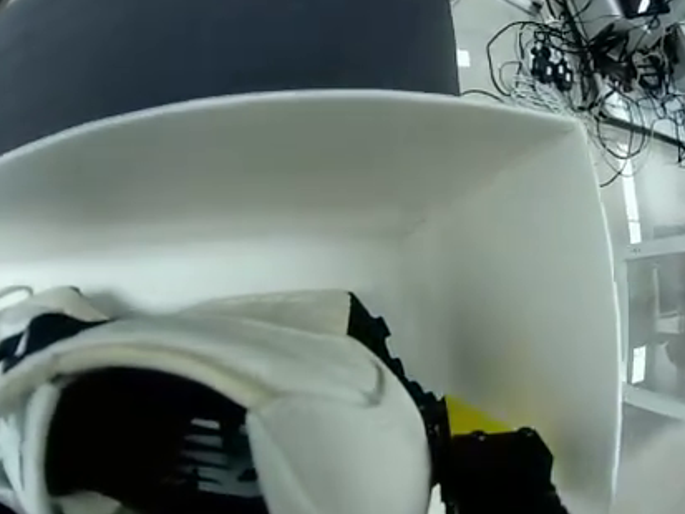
more remote of the spot at pixel <324, 249> and the spot at pixel <576, 214>:
The spot at pixel <324, 249>.
depth to the spot at pixel <563, 189>:
63 mm.
the spot at pixel <382, 262> distance from lens:
189 mm.
the spot at pixel <574, 100> distance from viewpoint:
1037 mm.
depth order the spot at pixel <675, 302> vs the spot at pixel <378, 297> - farther:
The spot at pixel <675, 302>.
